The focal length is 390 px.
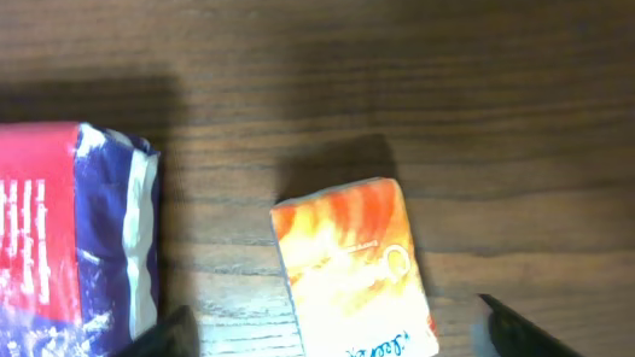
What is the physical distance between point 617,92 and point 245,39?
0.17 m

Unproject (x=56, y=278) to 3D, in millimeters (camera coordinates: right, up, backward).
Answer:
(-81, -31, -121)

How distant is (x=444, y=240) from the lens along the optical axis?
0.18 metres

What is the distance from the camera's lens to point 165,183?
0.587 feet

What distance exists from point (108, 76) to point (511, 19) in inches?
7.22

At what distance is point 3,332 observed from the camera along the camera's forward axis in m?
0.12

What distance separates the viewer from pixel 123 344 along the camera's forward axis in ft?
0.44

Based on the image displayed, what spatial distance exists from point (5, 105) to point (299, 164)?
0.449ft

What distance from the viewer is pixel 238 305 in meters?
0.18

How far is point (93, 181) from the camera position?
0.417 feet

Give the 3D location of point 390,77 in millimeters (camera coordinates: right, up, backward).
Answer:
(33, 45, -177)

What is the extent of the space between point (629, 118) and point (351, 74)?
12.8cm

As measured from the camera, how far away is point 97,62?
18.0 cm

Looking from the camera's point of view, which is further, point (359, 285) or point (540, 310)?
point (540, 310)

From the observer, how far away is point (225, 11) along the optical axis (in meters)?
0.18

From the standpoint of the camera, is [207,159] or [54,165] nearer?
[54,165]

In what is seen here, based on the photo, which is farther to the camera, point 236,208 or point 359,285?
point 236,208

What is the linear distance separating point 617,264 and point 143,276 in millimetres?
206

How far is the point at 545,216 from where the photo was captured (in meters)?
0.17

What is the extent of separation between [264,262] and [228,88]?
0.263ft

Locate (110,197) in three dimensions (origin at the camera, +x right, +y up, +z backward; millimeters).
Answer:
(-69, -6, -132)
